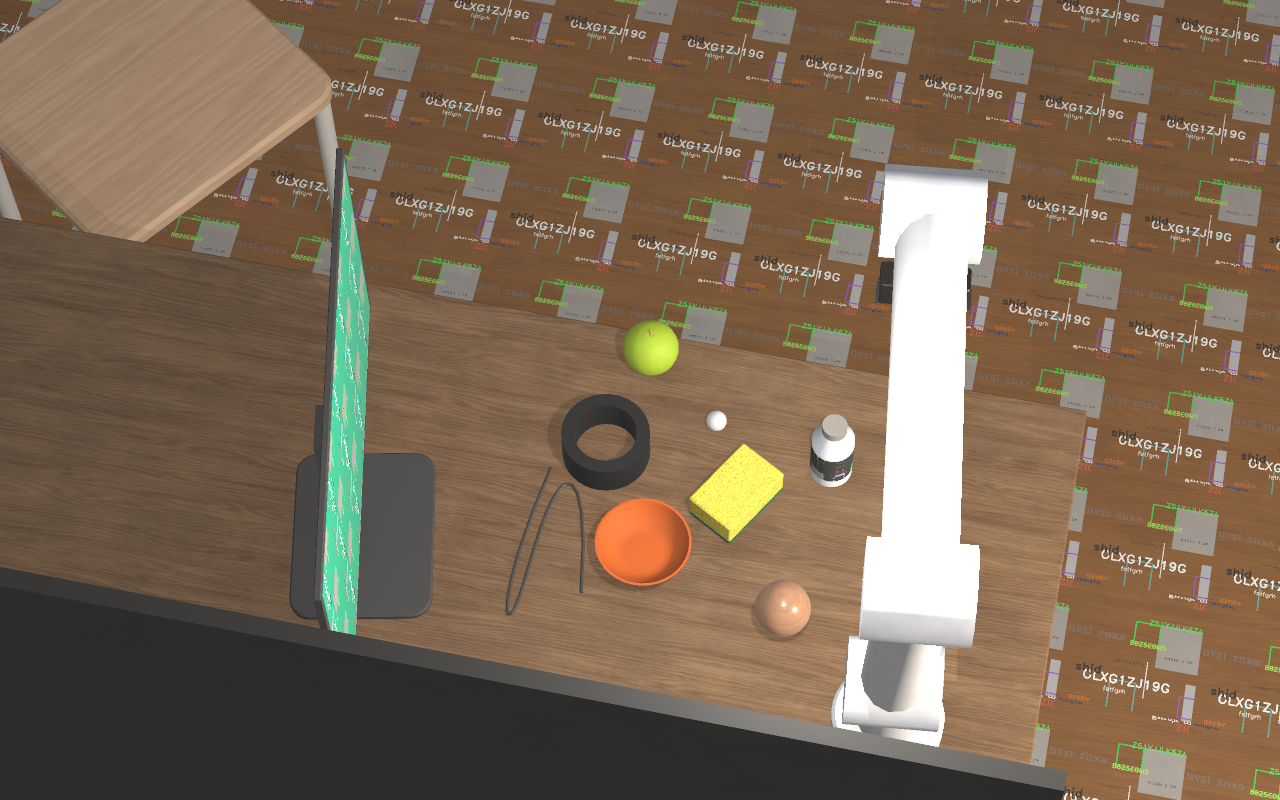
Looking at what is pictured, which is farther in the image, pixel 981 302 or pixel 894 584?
pixel 981 302

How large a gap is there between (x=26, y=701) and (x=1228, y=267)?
2356mm

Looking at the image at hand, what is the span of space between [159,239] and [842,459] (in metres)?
1.703

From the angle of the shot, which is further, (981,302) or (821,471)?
(981,302)

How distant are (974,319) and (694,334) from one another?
0.451 meters

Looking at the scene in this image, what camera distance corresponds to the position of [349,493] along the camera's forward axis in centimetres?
339.1

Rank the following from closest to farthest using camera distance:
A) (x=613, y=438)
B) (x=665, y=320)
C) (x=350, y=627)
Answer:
1. (x=350, y=627)
2. (x=613, y=438)
3. (x=665, y=320)

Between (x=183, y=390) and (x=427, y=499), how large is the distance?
348 mm

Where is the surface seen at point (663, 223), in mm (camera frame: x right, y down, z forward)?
(39, -289, 4889)

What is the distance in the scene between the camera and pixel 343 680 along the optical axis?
2.968m

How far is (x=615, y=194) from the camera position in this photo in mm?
4918

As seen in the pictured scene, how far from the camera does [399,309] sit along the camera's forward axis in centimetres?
375.4

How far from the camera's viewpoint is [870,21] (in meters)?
5.083

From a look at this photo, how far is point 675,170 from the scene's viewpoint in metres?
4.939

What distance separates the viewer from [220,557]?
3588 mm

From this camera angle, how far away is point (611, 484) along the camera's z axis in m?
3.615

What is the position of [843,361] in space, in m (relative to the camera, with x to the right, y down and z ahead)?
(0.325, -0.061, 4.760)

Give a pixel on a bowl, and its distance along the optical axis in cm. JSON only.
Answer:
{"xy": [643, 542], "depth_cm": 358.8}

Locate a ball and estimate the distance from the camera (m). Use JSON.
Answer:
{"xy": [782, 608], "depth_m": 3.479}
